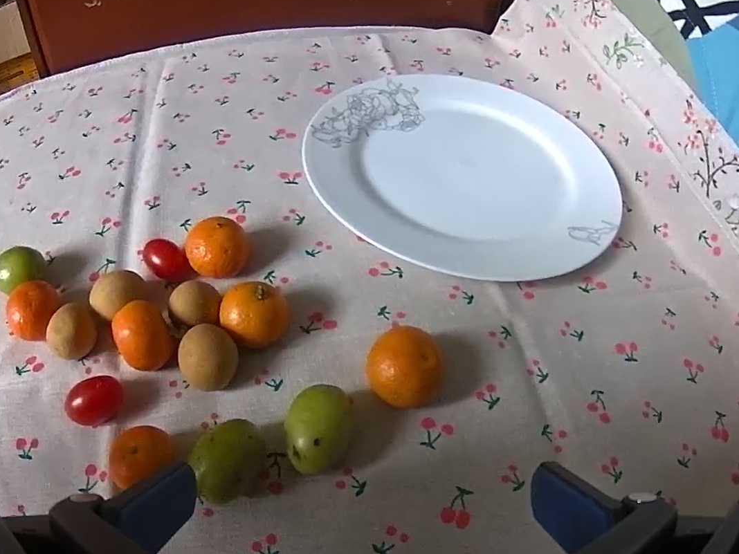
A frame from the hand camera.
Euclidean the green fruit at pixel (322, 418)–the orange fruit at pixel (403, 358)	4.2cm
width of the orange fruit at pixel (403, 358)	3.3cm
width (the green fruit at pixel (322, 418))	2.7cm
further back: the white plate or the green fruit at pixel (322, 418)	the white plate
